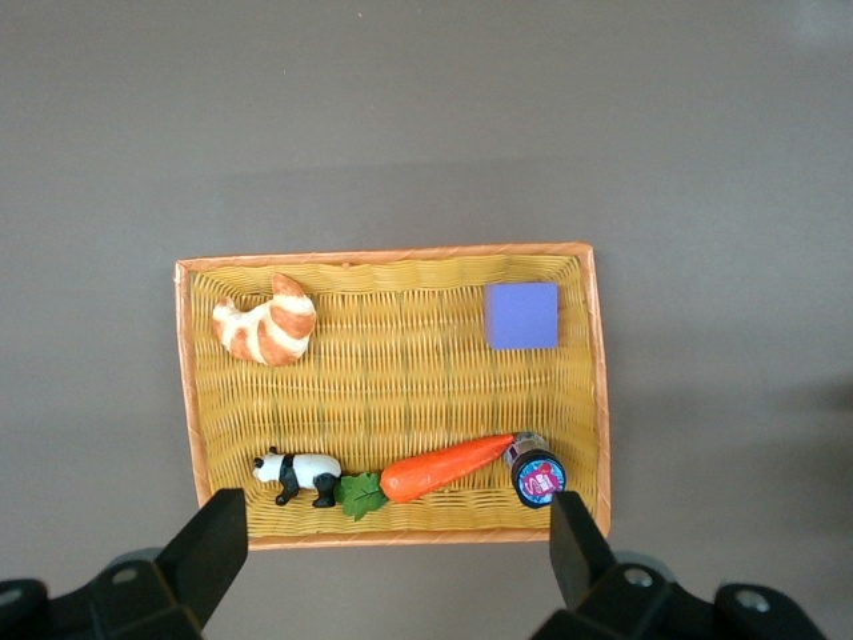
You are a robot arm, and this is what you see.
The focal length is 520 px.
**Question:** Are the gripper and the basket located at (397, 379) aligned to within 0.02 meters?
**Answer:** no

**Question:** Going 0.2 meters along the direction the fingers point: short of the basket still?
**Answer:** yes

